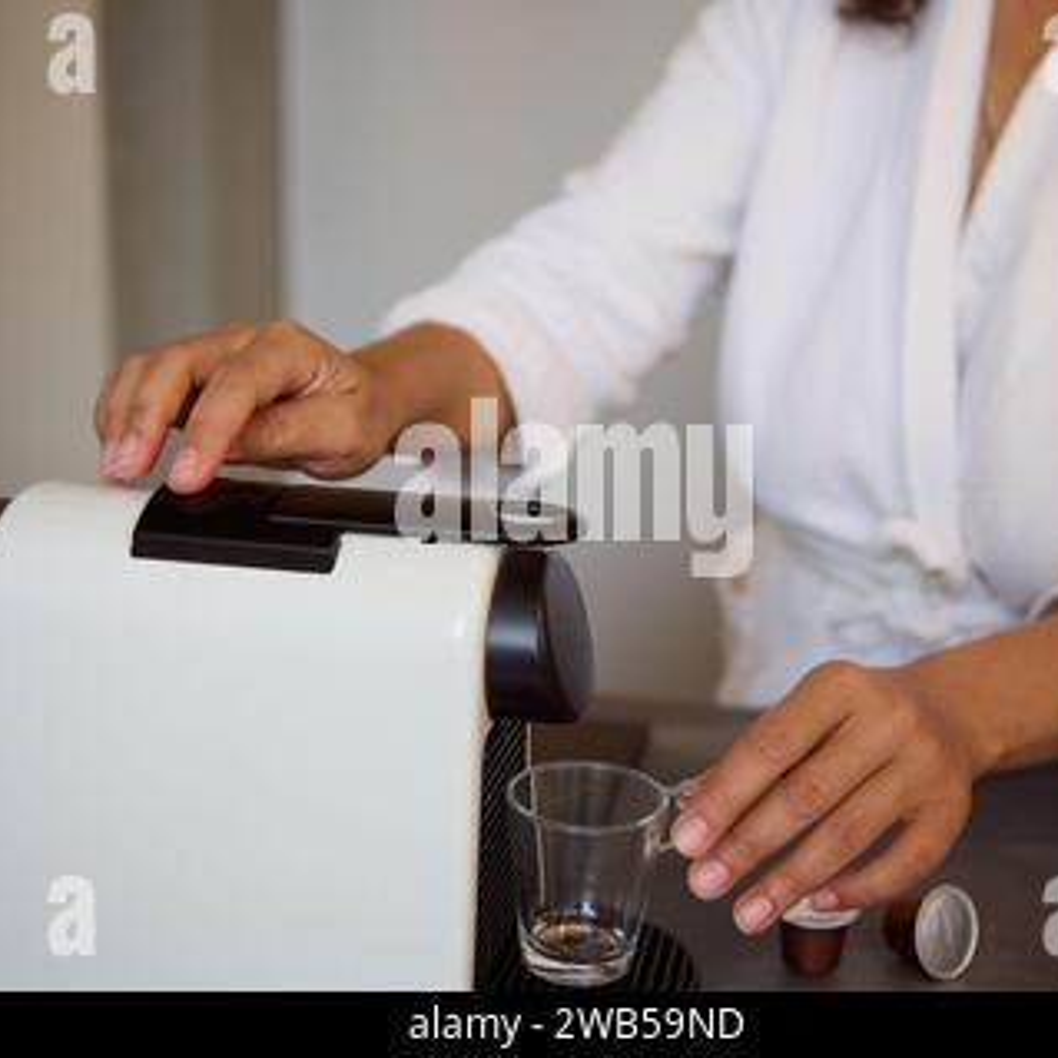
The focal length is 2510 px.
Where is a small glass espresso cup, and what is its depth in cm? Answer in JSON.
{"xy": [585, 867], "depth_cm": 86.8}
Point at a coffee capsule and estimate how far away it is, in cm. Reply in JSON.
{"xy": [933, 933], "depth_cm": 95.7}
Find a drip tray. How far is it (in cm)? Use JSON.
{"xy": [641, 973], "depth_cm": 90.0}
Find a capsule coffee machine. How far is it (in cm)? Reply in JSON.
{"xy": [257, 734], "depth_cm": 78.6}
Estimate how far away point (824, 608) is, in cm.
123.4
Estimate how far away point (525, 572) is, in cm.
78.8
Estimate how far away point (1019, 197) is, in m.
1.133
